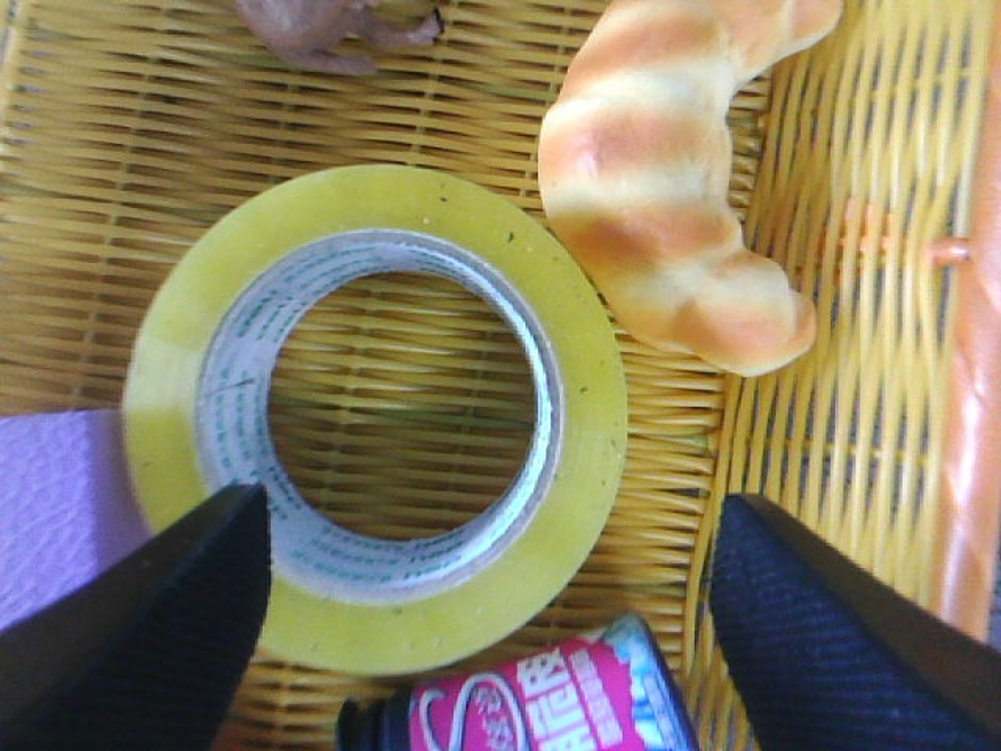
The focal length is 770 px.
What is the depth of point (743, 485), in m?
0.214
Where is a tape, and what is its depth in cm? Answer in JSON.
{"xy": [363, 603], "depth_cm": 16.6}
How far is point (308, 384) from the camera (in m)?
0.215
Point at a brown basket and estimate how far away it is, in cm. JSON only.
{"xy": [150, 116], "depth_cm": 21.9}
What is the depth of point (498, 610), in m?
0.168
